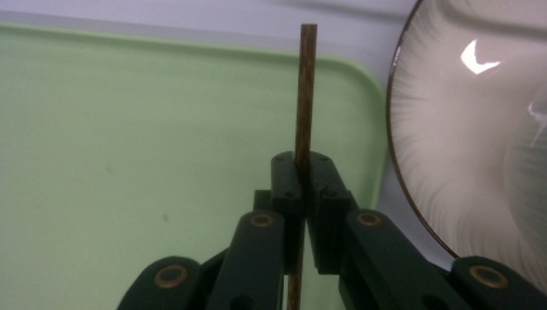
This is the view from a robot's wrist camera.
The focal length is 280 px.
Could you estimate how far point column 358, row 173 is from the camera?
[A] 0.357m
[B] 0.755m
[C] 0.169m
C
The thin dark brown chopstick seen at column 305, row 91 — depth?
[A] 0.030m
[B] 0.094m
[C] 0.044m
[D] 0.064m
B
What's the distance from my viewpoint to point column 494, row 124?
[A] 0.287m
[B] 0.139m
B
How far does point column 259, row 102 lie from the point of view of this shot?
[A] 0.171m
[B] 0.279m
A
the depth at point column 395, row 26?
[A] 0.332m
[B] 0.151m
B
